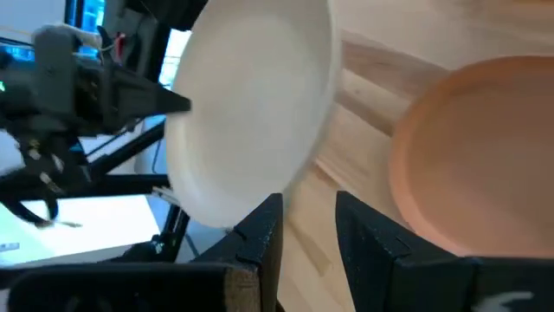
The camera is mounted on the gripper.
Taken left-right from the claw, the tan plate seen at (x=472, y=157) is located 0.17 m right.
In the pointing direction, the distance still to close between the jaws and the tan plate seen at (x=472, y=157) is 0.15 m.
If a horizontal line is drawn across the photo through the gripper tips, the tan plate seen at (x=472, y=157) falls above it.
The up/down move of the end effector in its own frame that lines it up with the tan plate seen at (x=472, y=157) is 0.04 m down.
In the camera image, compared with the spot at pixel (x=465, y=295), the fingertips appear higher.
